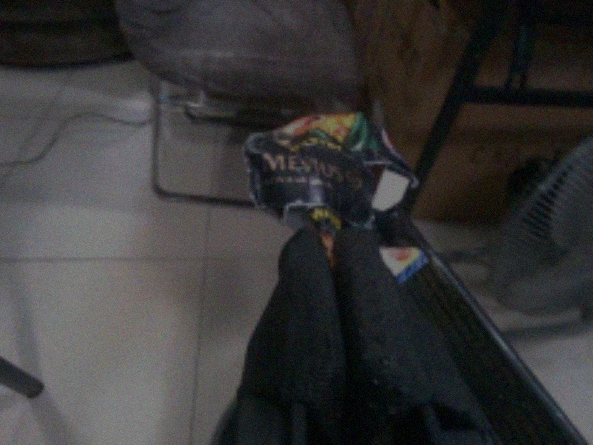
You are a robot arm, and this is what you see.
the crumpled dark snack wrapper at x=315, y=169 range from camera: 10.0 cm
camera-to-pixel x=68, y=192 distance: 98.6 cm
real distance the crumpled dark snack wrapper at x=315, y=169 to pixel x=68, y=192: 107.9 cm
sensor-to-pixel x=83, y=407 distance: 68.3 cm
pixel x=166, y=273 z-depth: 87.4 cm
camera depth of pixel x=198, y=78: 74.0 cm
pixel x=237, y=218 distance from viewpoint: 99.8 cm
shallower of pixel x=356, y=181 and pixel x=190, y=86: Pixel x=356, y=181
